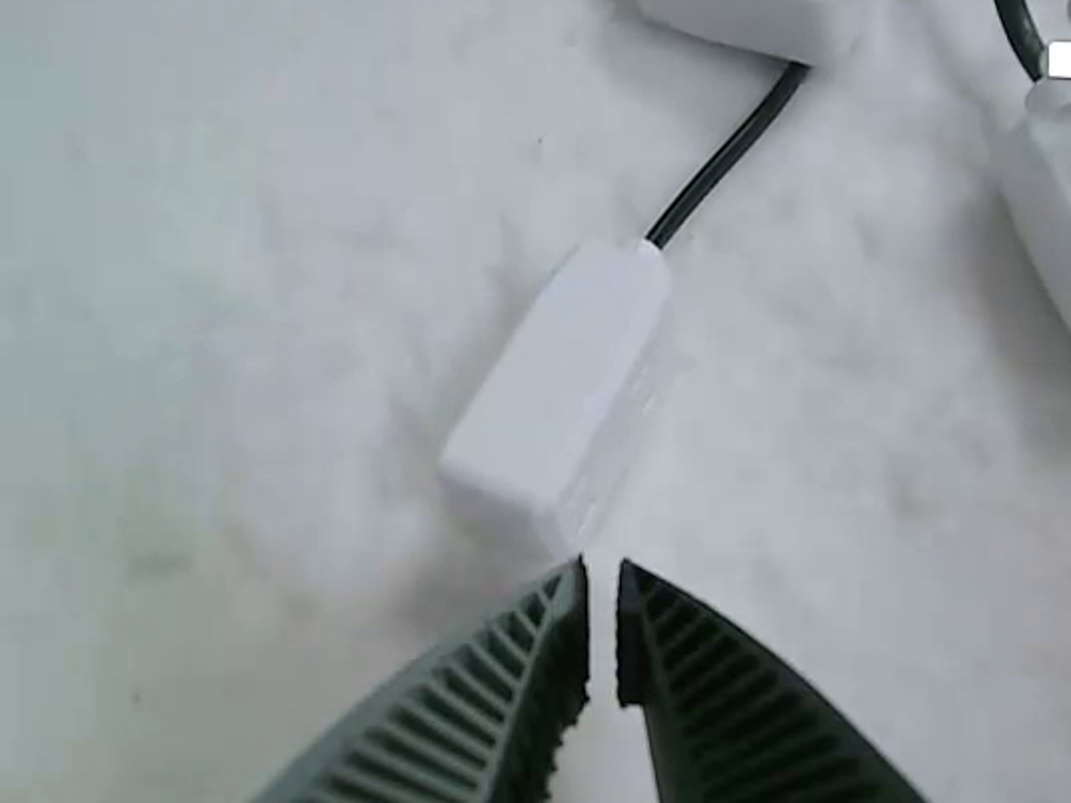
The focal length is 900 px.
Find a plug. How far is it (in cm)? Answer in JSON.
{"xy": [540, 450], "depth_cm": 13.1}
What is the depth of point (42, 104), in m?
0.210
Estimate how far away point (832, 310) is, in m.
0.164
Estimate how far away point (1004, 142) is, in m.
0.160
